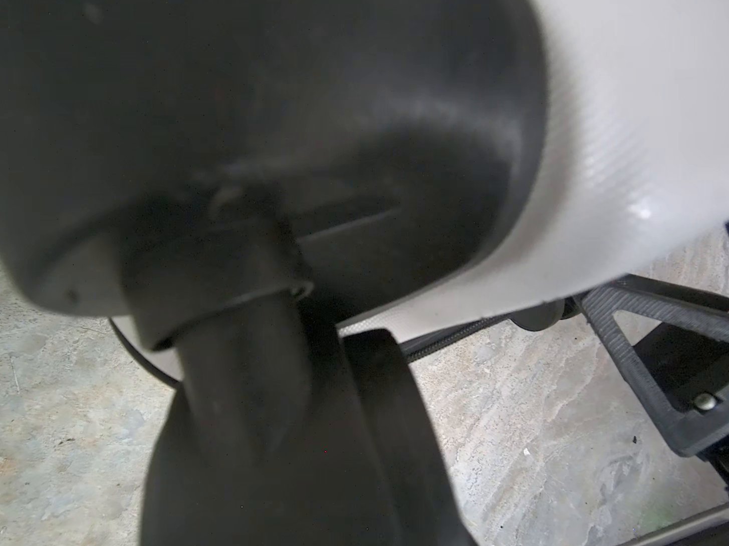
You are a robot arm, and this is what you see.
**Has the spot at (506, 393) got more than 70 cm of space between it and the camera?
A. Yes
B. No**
B

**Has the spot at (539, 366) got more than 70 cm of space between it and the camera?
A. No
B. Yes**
A

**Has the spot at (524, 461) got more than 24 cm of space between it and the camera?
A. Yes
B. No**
A

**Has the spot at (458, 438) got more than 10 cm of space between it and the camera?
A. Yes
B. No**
A

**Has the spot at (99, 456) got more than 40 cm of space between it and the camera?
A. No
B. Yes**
A

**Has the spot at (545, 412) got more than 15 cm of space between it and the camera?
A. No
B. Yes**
B

